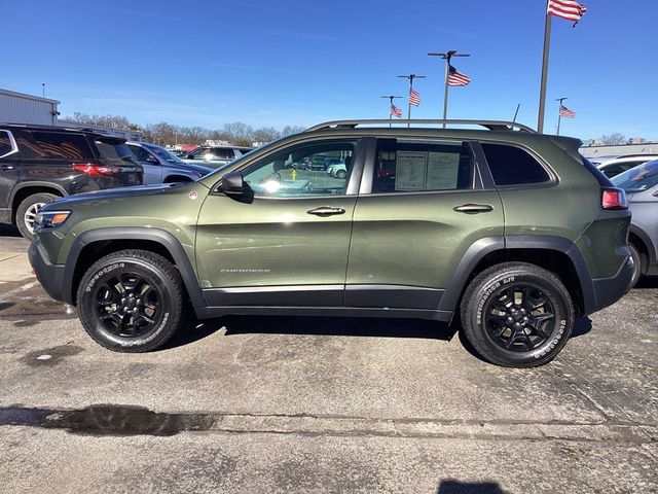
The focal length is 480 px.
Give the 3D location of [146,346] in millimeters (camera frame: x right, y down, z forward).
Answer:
(-1490, 810, 3938)

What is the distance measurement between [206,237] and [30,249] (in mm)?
1673

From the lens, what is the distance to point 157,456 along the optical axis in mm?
2643

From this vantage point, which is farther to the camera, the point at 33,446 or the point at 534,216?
the point at 534,216

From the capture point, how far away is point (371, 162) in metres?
3.80

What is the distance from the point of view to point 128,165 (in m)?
8.58

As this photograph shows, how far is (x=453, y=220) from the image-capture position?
3652 mm

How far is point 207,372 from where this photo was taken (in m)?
3.68

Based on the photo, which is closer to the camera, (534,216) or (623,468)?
(623,468)

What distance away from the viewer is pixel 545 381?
3.64m

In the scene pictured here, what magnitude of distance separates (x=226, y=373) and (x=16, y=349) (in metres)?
1.88

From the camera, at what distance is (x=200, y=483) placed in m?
2.43

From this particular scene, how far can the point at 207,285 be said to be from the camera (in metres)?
3.80

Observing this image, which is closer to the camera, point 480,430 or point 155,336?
point 480,430

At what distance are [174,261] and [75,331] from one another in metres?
1.39

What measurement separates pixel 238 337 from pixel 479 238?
2277 millimetres

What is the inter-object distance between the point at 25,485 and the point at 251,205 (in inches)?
87.1

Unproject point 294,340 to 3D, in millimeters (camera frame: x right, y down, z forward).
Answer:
(-309, 836, 4332)

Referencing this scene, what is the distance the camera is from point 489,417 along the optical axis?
3.10 m

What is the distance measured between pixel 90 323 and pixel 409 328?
2.83 metres

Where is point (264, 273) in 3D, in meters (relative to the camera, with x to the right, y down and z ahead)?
(-0.50, 0.20, 3.76)
